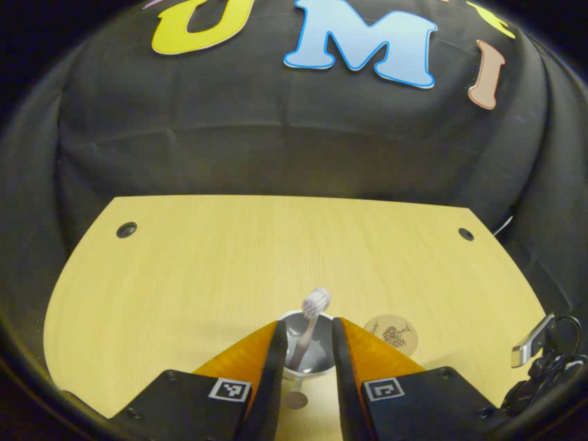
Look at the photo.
From the camera's viewpoint, the closer of the spot at x=355, y=388 and the spot at x=327, y=109 is the spot at x=355, y=388.
As far as I can tell, the spot at x=207, y=299 is 30.3 cm from the camera.
Relative to the camera, the spot at x=437, y=361 sits at a depth of 21.6 cm.
Between the spot at x=251, y=241 and the spot at x=461, y=177, the more distant from the lens is the spot at x=461, y=177.
In this image, the depth of the spot at x=289, y=184 is roughly 58.7 cm.
Taking depth into account, the spot at x=461, y=177 and the spot at x=289, y=184 are 51.7 cm apart.
